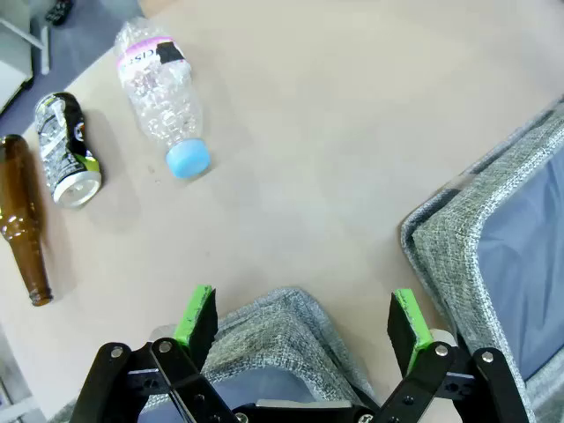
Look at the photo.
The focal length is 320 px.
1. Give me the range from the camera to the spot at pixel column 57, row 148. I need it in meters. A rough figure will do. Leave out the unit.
0.25
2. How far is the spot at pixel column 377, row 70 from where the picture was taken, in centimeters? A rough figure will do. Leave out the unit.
25
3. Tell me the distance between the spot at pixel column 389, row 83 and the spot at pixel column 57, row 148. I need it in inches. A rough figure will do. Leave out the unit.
13
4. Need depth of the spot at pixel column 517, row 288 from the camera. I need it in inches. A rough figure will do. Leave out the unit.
8
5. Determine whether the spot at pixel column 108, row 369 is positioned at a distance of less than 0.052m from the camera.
Nope.
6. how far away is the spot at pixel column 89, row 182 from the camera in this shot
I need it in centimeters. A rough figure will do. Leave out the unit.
26
